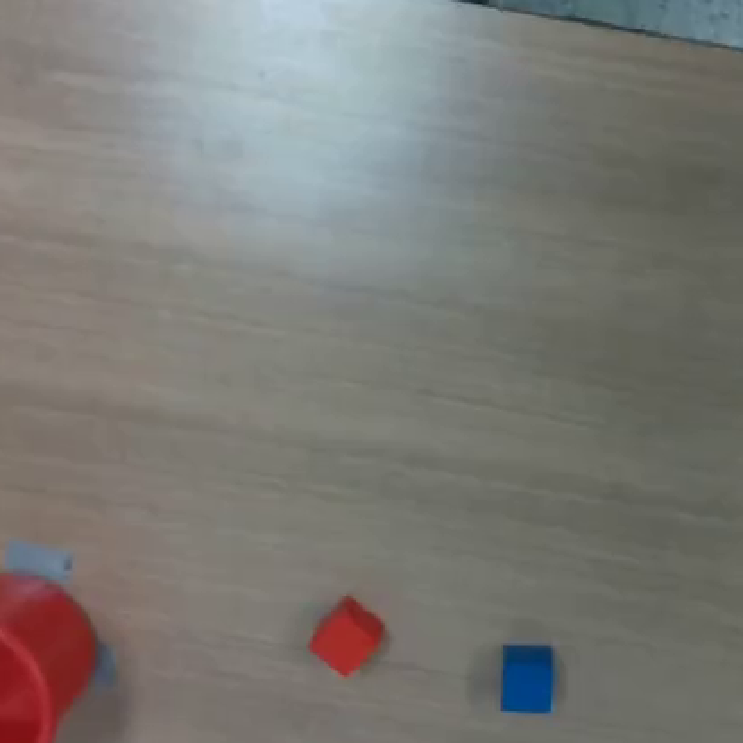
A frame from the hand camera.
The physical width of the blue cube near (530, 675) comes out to 2.6 cm.
